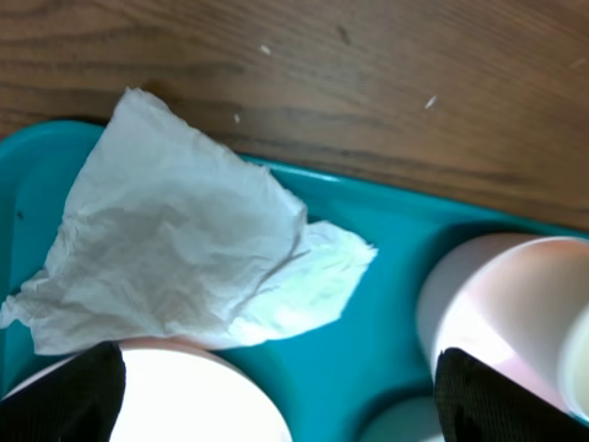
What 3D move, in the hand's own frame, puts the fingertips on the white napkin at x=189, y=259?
left 5.0 cm / down 4.1 cm / forward 11.4 cm
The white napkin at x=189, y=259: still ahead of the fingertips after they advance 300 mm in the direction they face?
no
